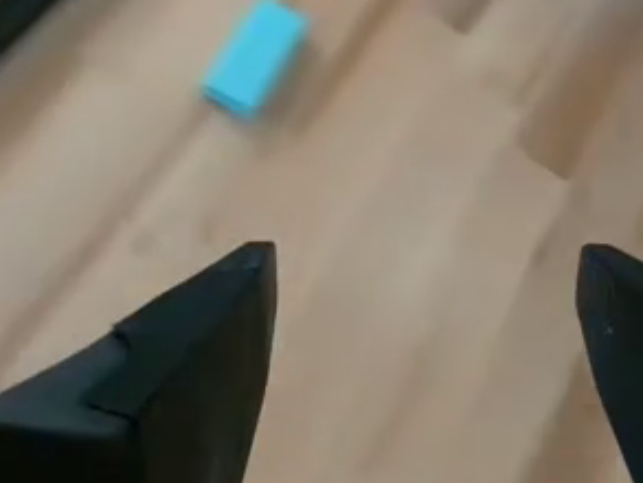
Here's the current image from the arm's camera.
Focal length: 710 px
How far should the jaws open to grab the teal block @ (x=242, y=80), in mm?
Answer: A gripper closing on the teal block @ (x=242, y=80) needs an opening of about 32 millimetres.
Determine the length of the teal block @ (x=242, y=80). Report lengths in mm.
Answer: At its longest, the teal block @ (x=242, y=80) measures roughly 64 millimetres.
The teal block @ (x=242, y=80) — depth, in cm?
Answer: The distance from the camera to the teal block @ (x=242, y=80) is 35.7 centimetres.
